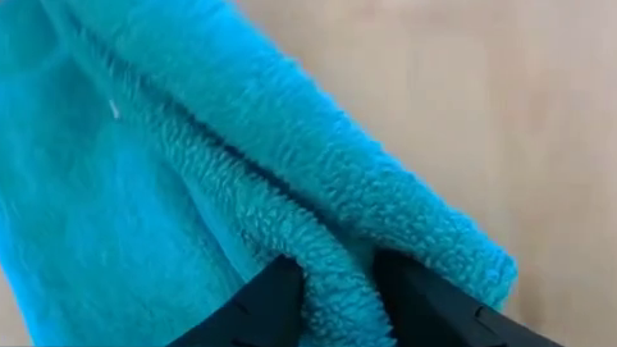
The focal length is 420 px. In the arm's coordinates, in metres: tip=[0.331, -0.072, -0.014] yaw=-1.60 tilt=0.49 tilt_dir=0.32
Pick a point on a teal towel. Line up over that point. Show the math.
Teal towel: pixel (334, 274)
Where the gripper would land: (345, 274)
Offset right in the picture ≈ -0.001 m
Offset up in the picture ≈ 0.001 m
Picture right, in the arm's axes = (cos(yaw), sin(yaw)) = (cos(-1.60), sin(-1.60)) = (-0.029, -1.000)
Picture up, in the arm's axes = (-sin(yaw), cos(yaw)) = (1.000, -0.029)
Move = offset right × picture right + offset up × picture up = -0.001 × (-0.029, -1.000) + 0.001 × (1.000, -0.029) = (0.001, 0.001) m
New position = tip + move = (0.331, -0.072) + (0.001, 0.001) = (0.332, -0.071) m
Distance to move = √(0.001² + 0.001²) = 0.001 m
Already lined up (within 0.02 m)? 0.001 < 0.02, so yes
